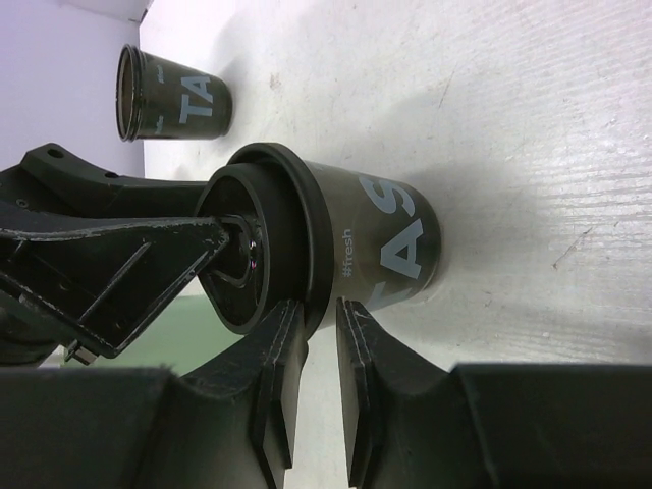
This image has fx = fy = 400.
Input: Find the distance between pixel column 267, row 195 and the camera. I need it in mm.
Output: 152 mm
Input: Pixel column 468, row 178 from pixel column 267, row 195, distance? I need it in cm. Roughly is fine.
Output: 10 cm
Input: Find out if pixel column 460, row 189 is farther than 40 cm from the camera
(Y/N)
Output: N
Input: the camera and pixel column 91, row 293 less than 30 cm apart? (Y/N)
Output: Y
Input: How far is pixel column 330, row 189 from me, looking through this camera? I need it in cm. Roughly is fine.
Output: 16 cm
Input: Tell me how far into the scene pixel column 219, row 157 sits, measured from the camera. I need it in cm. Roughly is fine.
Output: 45 cm
